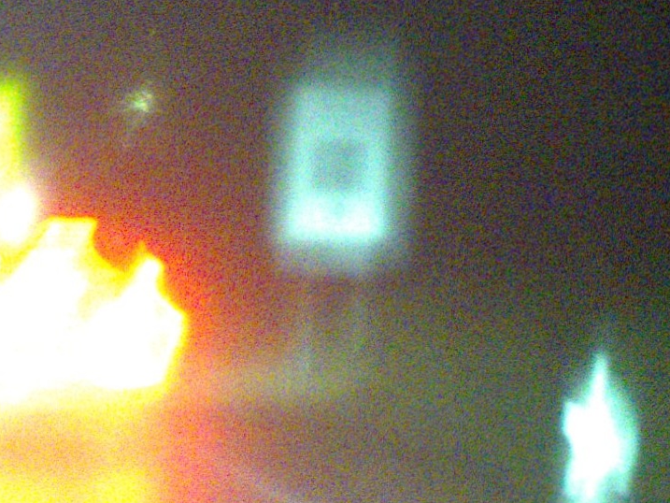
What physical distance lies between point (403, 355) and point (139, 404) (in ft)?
35.0

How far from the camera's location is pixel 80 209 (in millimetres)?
71837

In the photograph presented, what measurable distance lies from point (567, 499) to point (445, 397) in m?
15.3

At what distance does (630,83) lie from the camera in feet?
120

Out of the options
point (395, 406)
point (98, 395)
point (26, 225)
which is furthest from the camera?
point (26, 225)

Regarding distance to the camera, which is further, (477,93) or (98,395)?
(477,93)

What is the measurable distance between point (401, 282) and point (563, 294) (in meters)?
5.18

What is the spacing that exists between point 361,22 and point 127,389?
36.4 ft

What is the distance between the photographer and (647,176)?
3598 centimetres

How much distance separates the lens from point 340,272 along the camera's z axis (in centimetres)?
3608

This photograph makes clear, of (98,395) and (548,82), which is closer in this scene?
(98,395)

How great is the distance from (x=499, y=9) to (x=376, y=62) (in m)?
1.49

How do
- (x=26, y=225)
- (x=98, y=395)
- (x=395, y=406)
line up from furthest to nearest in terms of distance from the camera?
(x=26, y=225) > (x=395, y=406) > (x=98, y=395)

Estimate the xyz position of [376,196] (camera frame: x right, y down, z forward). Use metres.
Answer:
(0.46, -0.61, 36.11)

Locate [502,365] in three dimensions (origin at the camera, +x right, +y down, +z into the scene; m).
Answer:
(1.92, 1.30, 36.97)

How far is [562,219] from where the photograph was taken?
36102 millimetres

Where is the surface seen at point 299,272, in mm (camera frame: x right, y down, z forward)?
(-404, 235, 36107)

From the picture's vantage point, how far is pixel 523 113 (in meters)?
36.2

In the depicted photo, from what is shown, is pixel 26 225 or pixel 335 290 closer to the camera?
pixel 335 290

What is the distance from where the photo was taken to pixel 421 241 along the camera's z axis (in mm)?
36140

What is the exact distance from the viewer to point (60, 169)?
236 ft

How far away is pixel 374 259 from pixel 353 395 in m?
1.53

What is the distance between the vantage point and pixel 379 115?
36126 millimetres
